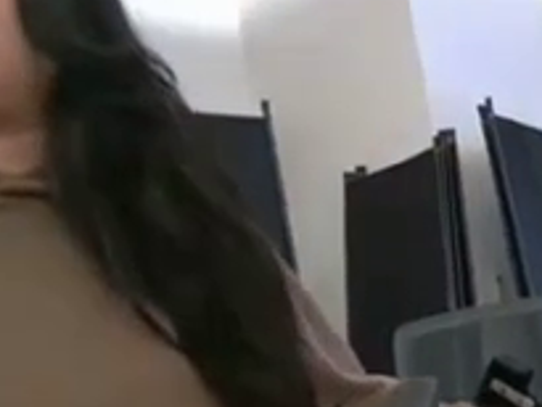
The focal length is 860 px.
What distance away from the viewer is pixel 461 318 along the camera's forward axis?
168.1 centimetres

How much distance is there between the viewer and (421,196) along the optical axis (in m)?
3.220

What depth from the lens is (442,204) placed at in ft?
10.167

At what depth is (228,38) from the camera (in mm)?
4093

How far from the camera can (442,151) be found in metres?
3.232

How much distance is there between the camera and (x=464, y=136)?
3313 millimetres

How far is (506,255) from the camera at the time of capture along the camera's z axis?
2.993m
